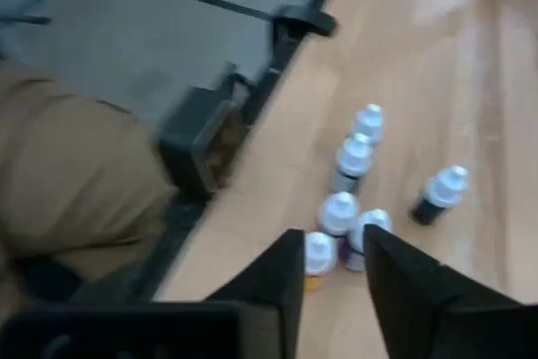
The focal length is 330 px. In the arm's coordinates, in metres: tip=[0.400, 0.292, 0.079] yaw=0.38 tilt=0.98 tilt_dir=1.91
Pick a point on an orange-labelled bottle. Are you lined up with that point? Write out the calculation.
Orange-labelled bottle: at (320, 248)
Spot straight below the gripper: (315, 302)
Gap right in the picture ≈ -0.001 m
Gap up in the picture ≈ 0.011 m
Picture right, in the arm's axes = (cos(yaw), sin(yaw)) = (cos(0.38), sin(0.38)) = (0.929, 0.371)
Picture up, in the arm's axes = (-sin(yaw), cos(yaw)) = (-0.371, 0.929)
Move = gap right × picture right + gap up × picture up = -0.001 × (0.929, 0.371) + 0.011 × (-0.371, 0.929) = (-0.005, 0.010) m
Goal = tip + move = (0.400, 0.292) + (-0.005, 0.010) = (0.395, 0.302) m
Distance to move = √((-0.005)² + 0.010²) = 0.011 m
Lined up (within 0.02 m)? 0.011 < 0.02, so yes
